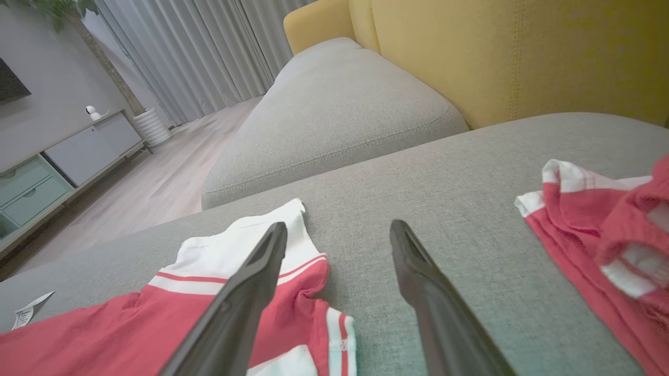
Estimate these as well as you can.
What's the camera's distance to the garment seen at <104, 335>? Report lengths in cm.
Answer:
About 18.4 centimeters.
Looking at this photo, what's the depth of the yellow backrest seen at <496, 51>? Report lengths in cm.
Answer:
About 38.0 centimeters.
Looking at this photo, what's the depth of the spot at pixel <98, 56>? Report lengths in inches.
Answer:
About 95.9 inches.
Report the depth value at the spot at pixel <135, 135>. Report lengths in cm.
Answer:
About 252.0 centimeters.
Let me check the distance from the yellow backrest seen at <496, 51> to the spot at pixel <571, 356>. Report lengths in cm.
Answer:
About 43.0 centimeters.
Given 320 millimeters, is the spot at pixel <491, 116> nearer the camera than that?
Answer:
No.
